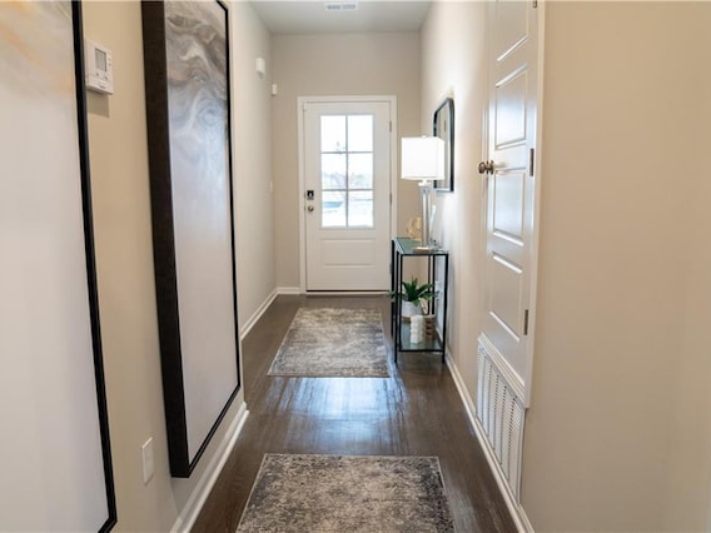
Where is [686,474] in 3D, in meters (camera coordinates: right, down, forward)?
(0.63, 0.40, 1.08)

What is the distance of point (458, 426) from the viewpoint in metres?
2.76

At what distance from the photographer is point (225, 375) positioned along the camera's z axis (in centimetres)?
235

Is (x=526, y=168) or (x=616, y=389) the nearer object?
(x=616, y=389)

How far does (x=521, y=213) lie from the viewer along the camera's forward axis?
1.82 m

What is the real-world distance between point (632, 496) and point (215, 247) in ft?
5.25

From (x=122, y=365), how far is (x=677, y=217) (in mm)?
1343

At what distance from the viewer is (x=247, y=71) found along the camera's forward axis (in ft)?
15.0

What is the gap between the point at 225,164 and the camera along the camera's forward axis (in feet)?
7.66

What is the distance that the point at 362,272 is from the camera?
6.03 metres

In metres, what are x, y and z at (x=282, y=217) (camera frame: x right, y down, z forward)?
(-0.79, -0.53, 5.94)

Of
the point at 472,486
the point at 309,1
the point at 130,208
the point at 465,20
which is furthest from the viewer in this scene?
the point at 309,1

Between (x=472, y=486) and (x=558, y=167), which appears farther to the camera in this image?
(x=472, y=486)

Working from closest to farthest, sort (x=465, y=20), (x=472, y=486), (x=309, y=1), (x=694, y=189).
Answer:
(x=694, y=189) < (x=472, y=486) < (x=465, y=20) < (x=309, y=1)

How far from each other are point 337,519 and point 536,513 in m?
0.68

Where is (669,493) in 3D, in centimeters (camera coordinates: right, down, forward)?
(63, 45, 112)

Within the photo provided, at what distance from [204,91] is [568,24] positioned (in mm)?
1225

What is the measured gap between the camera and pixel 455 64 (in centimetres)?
343

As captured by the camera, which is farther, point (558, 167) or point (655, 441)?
point (558, 167)

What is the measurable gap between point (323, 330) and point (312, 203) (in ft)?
6.05

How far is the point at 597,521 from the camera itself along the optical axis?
1384mm

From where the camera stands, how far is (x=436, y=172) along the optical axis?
3586mm

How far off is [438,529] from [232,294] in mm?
1255
